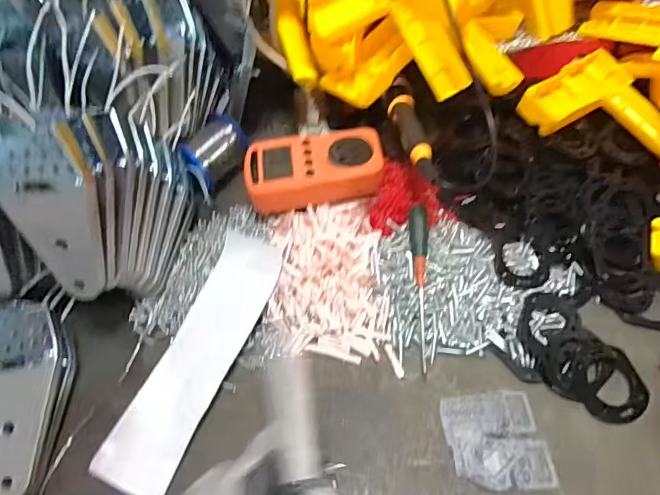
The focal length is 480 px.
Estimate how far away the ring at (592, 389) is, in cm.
36.9
